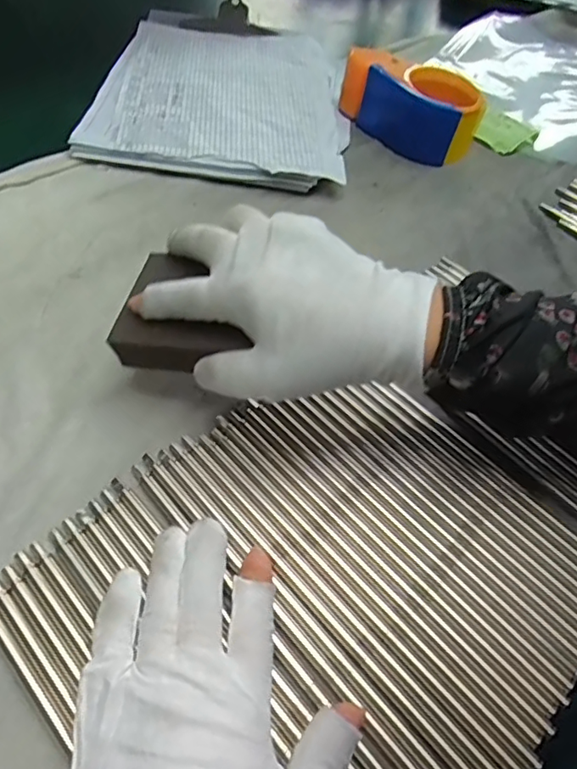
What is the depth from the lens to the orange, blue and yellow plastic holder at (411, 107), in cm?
54.1
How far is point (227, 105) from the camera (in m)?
0.542
